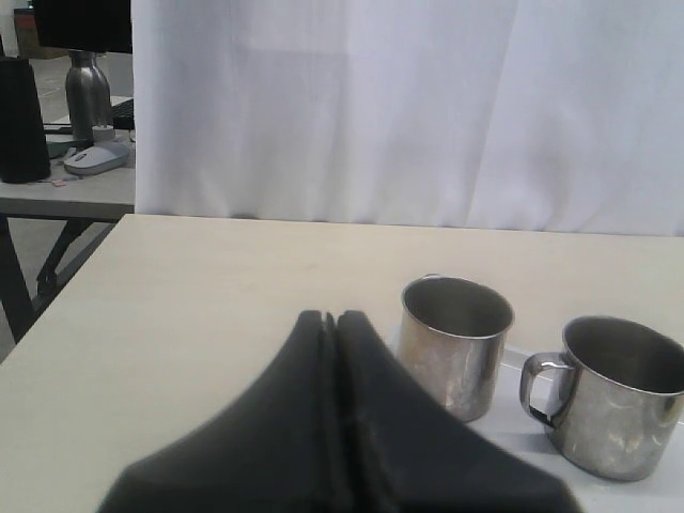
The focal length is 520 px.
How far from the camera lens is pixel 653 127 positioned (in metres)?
0.642

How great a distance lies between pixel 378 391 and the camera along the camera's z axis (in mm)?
81

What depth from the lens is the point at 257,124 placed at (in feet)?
2.107

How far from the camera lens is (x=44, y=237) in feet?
3.301

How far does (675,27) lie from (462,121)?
251 mm

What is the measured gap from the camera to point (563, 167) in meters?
0.667

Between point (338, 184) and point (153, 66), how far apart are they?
0.258 meters

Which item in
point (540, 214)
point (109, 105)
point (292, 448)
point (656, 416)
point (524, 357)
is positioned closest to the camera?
point (292, 448)

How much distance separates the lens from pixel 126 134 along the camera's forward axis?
105.3cm

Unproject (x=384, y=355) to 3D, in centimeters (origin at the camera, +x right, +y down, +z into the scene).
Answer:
(0.8, 2.2, 9.5)

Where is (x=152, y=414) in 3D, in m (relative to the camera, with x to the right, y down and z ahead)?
(-0.136, 0.132, 0.385)

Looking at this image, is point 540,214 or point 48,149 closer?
point 540,214

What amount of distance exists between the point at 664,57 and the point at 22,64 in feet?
2.788

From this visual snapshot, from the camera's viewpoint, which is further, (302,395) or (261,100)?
(261,100)

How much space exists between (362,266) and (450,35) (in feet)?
0.913

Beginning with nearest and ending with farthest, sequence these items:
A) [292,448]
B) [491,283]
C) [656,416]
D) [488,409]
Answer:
1. [292,448]
2. [656,416]
3. [488,409]
4. [491,283]

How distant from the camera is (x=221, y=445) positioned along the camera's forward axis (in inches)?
2.49

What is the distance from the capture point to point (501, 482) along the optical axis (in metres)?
0.055

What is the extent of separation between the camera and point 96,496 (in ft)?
1.061

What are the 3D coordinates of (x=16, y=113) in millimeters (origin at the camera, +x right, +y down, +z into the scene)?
(-476, -174, 782)

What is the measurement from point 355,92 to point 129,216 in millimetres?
333

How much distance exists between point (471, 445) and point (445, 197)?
637 millimetres

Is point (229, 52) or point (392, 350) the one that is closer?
point (392, 350)
